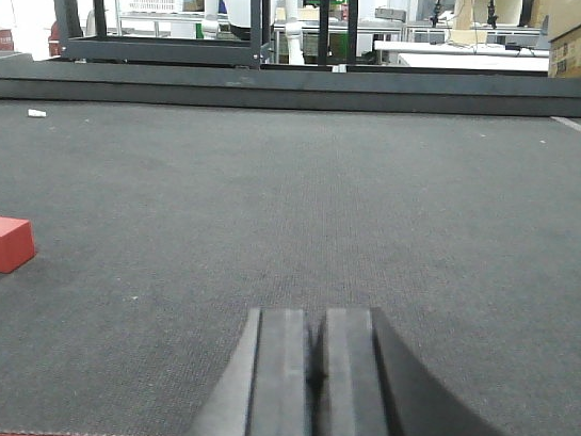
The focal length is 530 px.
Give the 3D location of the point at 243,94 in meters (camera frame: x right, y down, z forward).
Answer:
(-0.096, -0.253, 1.074)

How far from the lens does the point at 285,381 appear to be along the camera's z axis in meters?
0.09

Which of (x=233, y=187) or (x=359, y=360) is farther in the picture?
(x=233, y=187)

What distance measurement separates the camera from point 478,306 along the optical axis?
1.335ft

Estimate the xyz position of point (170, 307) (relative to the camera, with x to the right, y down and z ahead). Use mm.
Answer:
(-90, 67, 404)

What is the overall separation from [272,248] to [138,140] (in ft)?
1.45

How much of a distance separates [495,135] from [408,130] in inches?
5.66

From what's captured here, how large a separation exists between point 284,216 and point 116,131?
0.45 m

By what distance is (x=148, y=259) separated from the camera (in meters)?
0.47

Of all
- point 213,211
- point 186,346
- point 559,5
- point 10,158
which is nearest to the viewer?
point 186,346

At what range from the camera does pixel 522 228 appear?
0.54 meters

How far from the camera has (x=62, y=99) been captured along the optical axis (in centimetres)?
111.8

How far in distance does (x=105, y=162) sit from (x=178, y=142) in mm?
136

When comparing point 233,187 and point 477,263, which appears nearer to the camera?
point 477,263

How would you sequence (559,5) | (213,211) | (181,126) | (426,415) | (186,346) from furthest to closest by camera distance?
1. (559,5)
2. (181,126)
3. (213,211)
4. (186,346)
5. (426,415)

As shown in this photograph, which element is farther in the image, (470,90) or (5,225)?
(470,90)

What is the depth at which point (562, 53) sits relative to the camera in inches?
44.02

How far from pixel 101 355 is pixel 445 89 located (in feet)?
2.84

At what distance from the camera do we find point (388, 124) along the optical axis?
96.1 centimetres

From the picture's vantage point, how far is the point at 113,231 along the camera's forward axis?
1.730ft

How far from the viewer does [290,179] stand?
2.223 feet

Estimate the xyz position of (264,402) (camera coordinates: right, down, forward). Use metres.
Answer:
(-0.004, 0.030, 0.087)

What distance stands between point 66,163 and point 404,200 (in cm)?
45.1
